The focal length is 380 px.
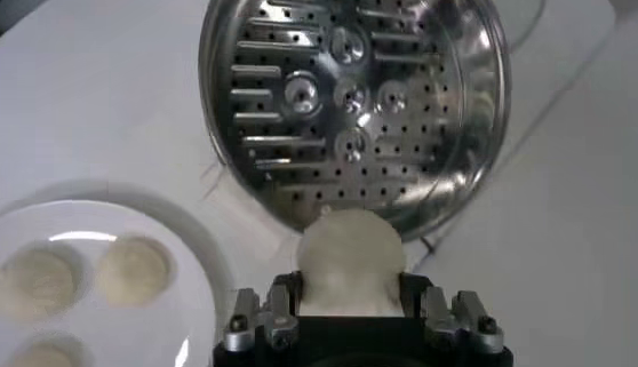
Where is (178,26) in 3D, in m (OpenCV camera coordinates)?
(-0.180, -0.201, 0.491)

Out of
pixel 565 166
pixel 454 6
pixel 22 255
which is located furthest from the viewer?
pixel 565 166

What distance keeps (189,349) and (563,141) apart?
26.52 inches

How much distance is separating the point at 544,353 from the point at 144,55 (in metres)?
0.800

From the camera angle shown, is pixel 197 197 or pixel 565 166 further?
pixel 565 166

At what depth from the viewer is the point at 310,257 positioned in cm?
22.6

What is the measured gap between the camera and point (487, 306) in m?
0.613

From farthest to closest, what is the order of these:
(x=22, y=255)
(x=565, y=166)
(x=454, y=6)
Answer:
(x=565, y=166), (x=22, y=255), (x=454, y=6)

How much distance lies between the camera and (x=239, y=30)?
0.364 m

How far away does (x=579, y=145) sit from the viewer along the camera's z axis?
0.640m

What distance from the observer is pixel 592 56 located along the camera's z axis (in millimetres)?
639

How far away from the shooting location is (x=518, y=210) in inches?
24.25

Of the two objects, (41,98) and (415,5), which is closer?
(415,5)

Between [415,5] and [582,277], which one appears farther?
[582,277]

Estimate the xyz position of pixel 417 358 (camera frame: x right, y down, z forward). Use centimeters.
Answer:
(3.5, 6.2, 13.1)

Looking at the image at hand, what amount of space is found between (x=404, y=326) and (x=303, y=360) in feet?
0.136

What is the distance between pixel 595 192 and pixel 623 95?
185 millimetres

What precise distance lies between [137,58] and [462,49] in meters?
0.393

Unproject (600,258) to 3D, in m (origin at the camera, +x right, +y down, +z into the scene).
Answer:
(0.523, 0.140, 0.666)

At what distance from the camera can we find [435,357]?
0.131 m

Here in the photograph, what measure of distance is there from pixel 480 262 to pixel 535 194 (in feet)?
0.499

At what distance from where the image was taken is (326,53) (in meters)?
0.389

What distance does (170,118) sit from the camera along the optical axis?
1.617 ft
